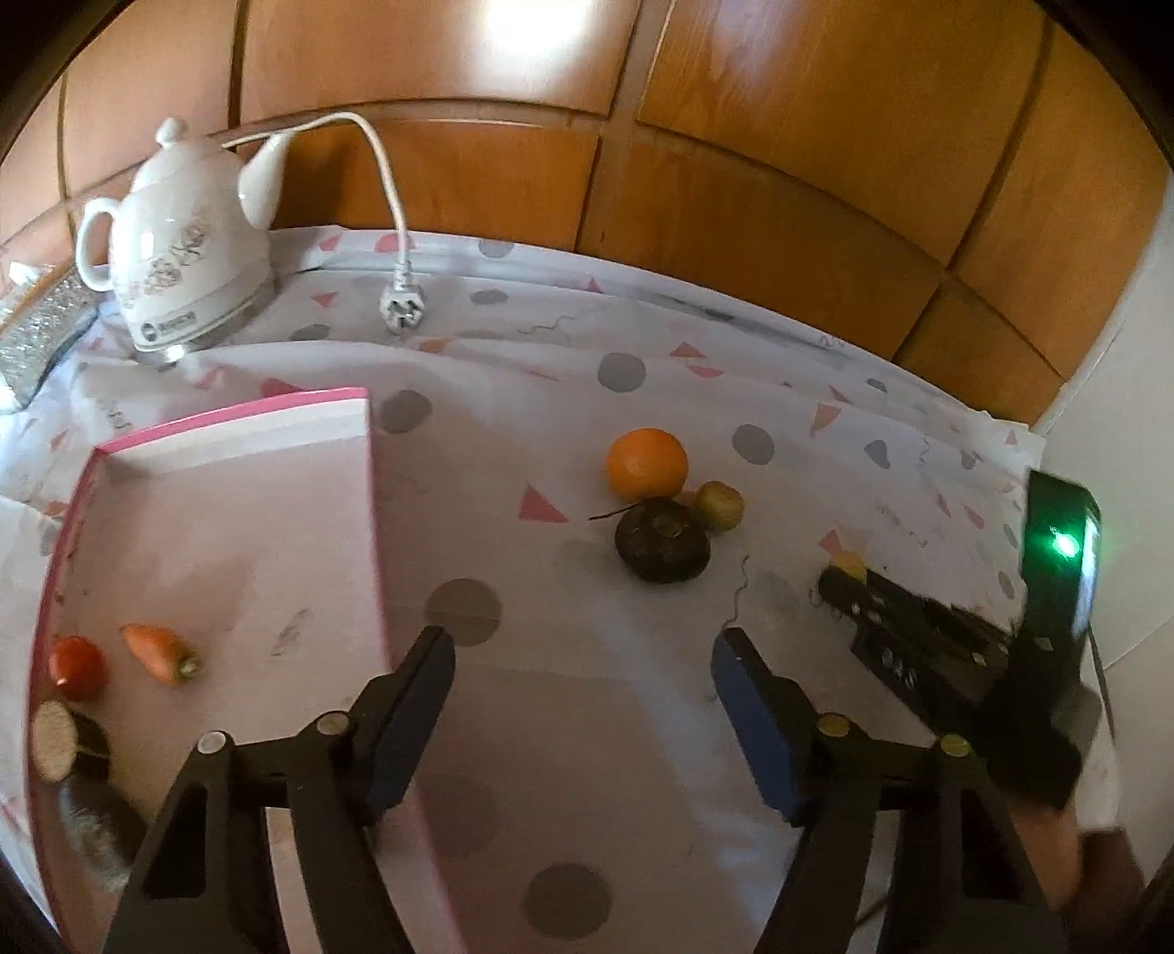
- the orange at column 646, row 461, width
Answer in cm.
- 4 centimeters
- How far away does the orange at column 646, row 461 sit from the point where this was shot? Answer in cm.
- 21 centimeters
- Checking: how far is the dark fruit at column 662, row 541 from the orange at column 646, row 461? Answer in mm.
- 39 millimeters
